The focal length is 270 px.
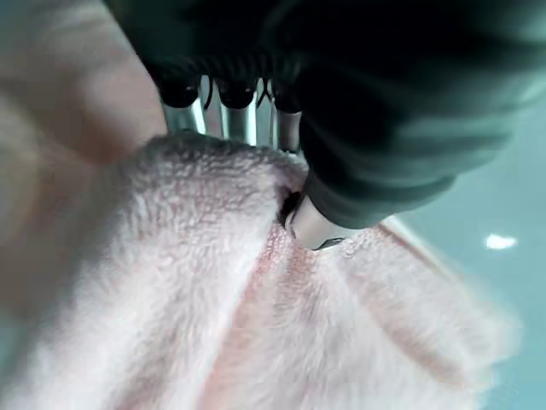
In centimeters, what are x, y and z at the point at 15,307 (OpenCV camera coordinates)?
(-15.8, 5.2, 15.9)

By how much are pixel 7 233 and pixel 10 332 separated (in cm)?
7.0

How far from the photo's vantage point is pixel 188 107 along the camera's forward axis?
12.0cm

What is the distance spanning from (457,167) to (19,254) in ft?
0.80

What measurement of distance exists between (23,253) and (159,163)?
0.14m

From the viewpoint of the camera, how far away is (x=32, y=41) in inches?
8.27

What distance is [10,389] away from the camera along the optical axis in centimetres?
12.4

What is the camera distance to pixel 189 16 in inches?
2.48

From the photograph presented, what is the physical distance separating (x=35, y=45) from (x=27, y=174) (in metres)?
0.11

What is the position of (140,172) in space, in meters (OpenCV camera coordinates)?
(-0.059, -0.020, 0.114)

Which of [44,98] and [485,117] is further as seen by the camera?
[44,98]

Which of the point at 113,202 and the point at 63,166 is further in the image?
the point at 63,166

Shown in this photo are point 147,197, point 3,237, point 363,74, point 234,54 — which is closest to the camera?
point 363,74

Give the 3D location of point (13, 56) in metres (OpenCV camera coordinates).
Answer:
(-0.212, -0.131, 0.207)

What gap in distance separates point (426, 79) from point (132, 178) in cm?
11.2

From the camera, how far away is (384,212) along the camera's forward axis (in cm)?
7.8

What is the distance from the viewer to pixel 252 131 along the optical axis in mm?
157

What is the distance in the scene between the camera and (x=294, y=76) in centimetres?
6.3

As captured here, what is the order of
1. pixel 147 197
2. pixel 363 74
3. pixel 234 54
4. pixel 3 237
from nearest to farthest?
1. pixel 363 74
2. pixel 234 54
3. pixel 147 197
4. pixel 3 237

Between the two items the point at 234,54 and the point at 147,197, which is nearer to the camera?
the point at 234,54

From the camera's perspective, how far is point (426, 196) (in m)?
0.07

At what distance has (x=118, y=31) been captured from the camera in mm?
213

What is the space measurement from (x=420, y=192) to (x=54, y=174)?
244 millimetres
